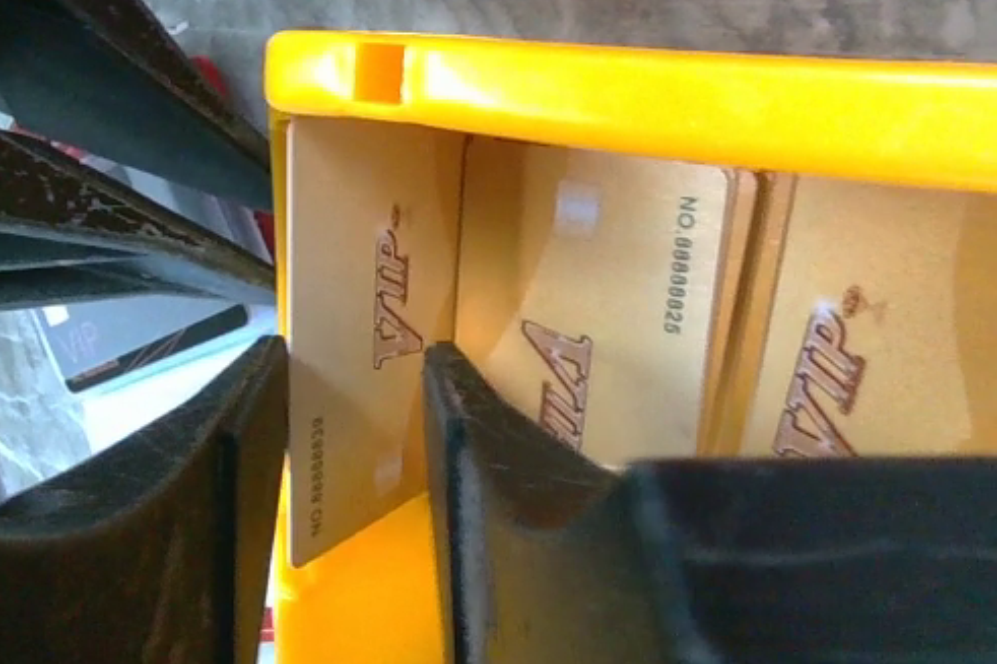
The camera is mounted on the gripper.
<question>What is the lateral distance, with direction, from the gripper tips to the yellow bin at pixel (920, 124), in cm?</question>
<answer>I'd say 4.7 centimetres to the right.</answer>
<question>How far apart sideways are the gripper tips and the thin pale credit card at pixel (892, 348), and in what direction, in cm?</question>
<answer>From here, 8.5 centimetres to the right.</answer>
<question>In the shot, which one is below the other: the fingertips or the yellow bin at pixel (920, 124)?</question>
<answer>In the shot, the fingertips are below the yellow bin at pixel (920, 124).</answer>
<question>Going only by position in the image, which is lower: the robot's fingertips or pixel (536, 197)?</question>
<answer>The robot's fingertips are lower in the image.</answer>
